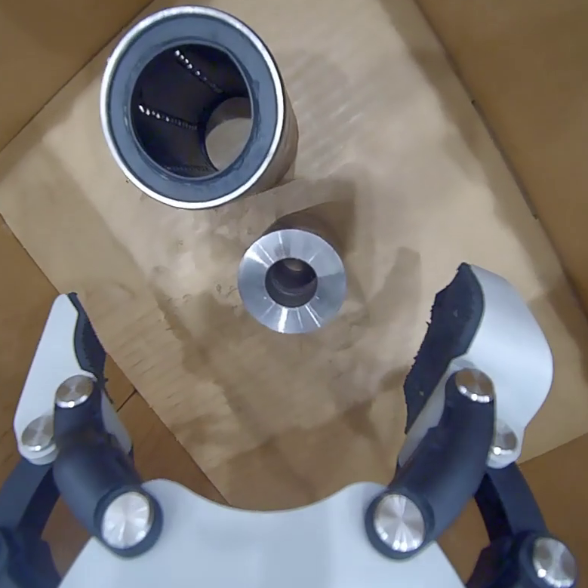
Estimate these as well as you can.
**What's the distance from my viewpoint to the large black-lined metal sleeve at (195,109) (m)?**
Roughly 0.138 m from the viewpoint.

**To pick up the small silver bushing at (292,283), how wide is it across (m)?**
Best guess: 0.038 m.

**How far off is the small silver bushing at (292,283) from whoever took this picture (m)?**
Somewhere near 0.130 m.

